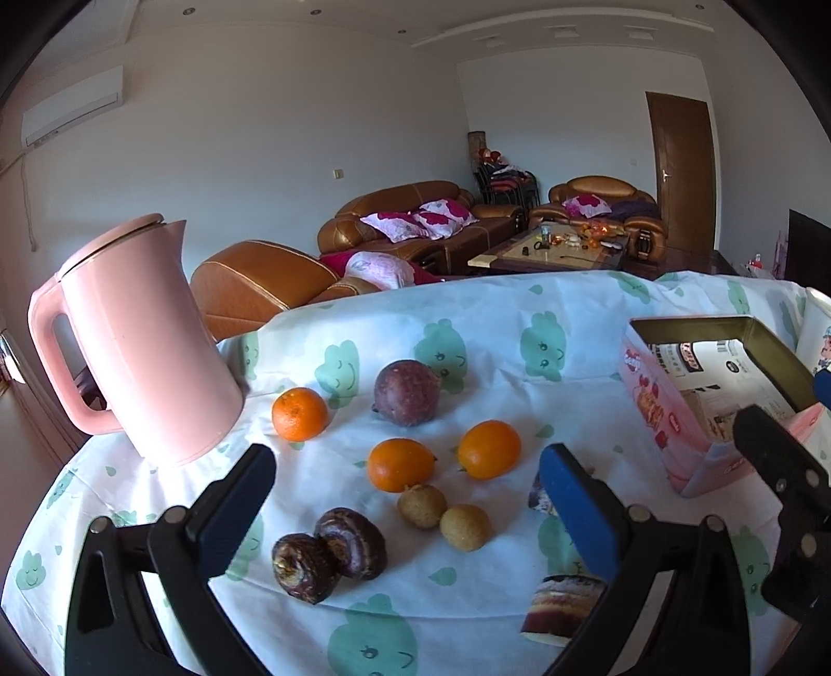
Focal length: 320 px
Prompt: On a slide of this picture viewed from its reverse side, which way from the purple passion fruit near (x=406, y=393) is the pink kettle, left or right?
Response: right

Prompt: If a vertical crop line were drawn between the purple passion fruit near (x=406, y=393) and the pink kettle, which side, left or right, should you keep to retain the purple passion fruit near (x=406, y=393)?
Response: right

